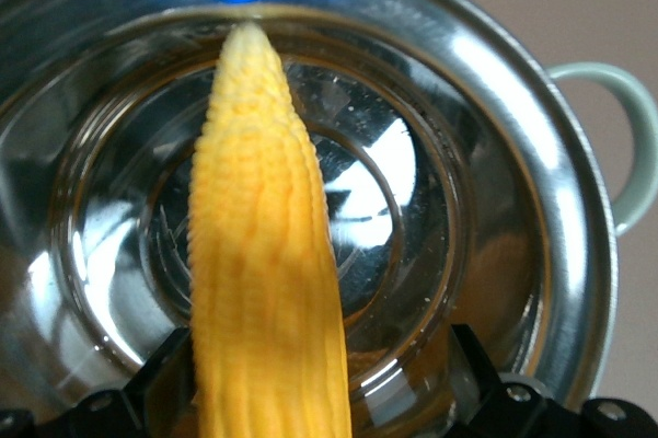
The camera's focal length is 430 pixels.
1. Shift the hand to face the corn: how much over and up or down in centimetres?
2.0 to the left, then 4.2 up
